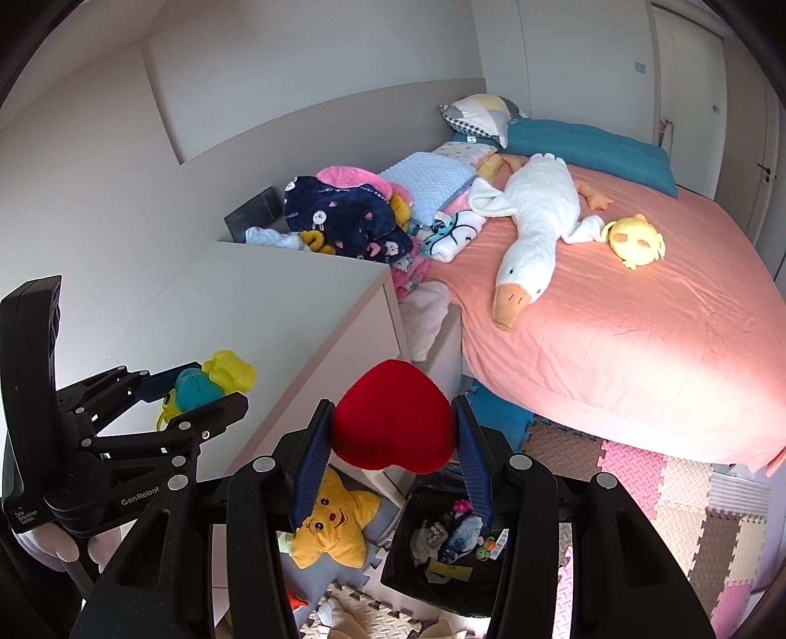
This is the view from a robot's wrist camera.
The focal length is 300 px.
What's the grasp width for the soft red plush heart seen at (394, 418)?
Answer:
around 44 mm
Tell me which of the yellow plush seen at (339, 517) and the pink sheet seen at (637, 347) is more distant from the lens.
Answer:
the yellow plush
Depth to the soft red plush heart seen at (394, 418), please.
Answer:
around 105 mm
